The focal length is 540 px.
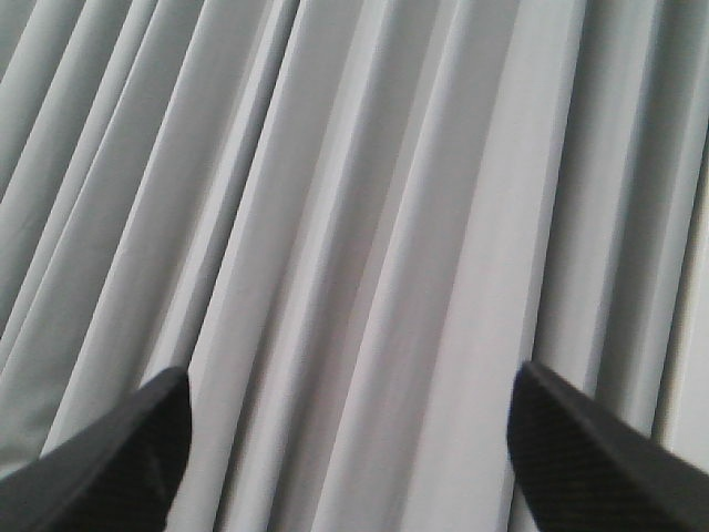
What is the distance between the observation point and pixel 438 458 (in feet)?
2.342

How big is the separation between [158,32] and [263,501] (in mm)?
729

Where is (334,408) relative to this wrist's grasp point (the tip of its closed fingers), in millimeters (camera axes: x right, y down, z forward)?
(-35, 178, 623)

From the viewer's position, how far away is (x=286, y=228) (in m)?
0.800

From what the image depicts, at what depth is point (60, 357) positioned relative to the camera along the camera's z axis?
821 millimetres

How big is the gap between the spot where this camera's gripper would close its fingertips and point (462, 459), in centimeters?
63.8

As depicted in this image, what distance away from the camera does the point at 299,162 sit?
0.811m

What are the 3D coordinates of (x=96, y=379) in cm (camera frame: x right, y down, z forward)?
(-36.8, 17.6, 77.0)

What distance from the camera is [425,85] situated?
2.585ft

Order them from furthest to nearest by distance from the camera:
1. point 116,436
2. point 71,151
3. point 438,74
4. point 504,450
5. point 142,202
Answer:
point 71,151, point 142,202, point 438,74, point 504,450, point 116,436

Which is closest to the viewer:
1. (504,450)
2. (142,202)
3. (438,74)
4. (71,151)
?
(504,450)

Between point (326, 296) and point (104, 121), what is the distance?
48.9cm

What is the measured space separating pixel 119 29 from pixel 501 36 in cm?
65.2

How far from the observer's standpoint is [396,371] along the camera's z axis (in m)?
0.729

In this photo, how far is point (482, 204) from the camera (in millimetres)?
754

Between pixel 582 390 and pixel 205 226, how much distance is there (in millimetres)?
560

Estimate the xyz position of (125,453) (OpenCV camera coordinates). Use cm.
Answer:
(-3.5, 3.0, 8.1)

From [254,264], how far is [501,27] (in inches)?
19.32

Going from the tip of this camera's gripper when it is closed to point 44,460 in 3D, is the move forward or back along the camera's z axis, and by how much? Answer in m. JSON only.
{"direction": "back", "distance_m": 0.039}

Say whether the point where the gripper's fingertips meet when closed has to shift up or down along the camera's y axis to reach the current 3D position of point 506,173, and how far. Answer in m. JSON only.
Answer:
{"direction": "up", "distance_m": 0.142}

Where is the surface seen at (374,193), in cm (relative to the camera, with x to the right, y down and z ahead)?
(2.3, -8.9, 78.8)

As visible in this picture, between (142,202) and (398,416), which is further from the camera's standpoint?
(142,202)

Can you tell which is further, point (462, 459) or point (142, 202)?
point (142, 202)

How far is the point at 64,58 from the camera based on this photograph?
3.008 feet

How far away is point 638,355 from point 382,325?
0.324 m

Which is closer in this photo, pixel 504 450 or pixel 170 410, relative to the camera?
pixel 170 410

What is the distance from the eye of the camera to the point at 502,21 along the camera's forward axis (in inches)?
30.88
